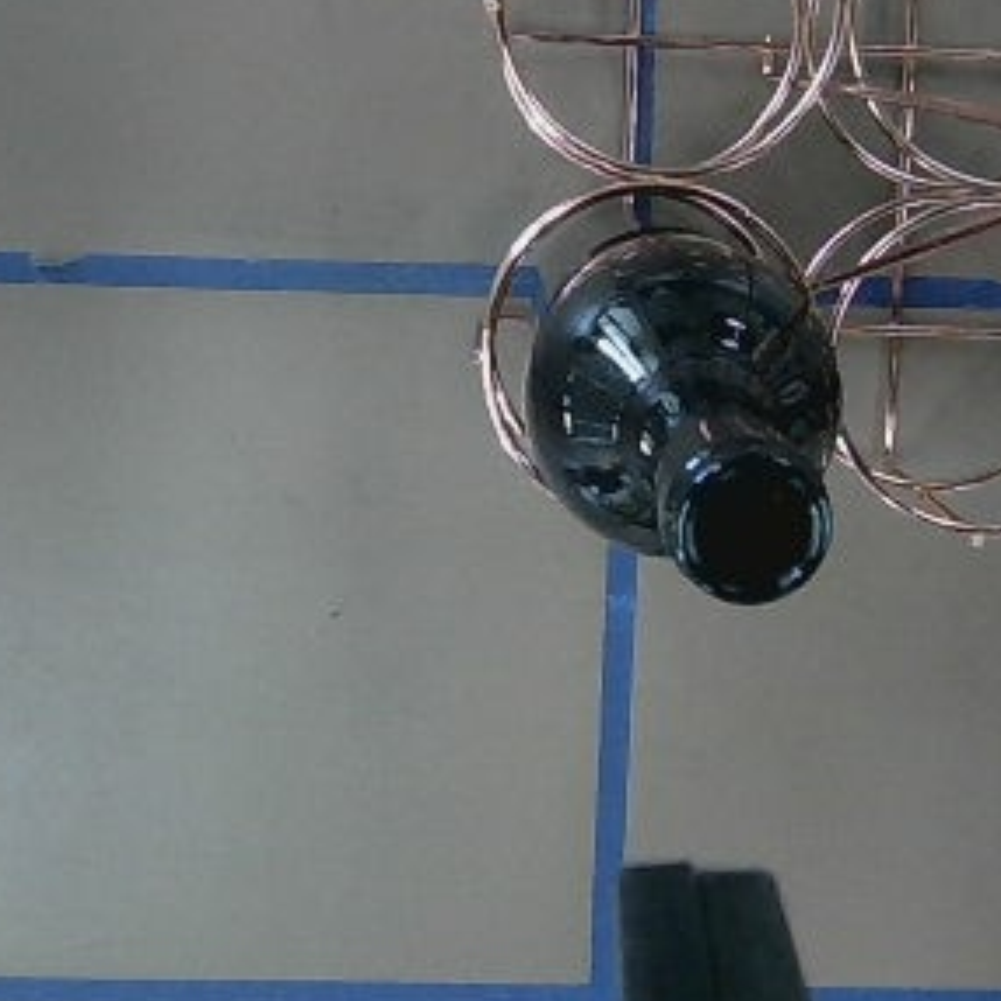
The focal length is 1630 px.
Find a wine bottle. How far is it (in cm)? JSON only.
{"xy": [680, 362], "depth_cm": 34.3}
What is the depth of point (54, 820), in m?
0.531
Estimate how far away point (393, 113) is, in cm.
51.2
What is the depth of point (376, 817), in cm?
53.5
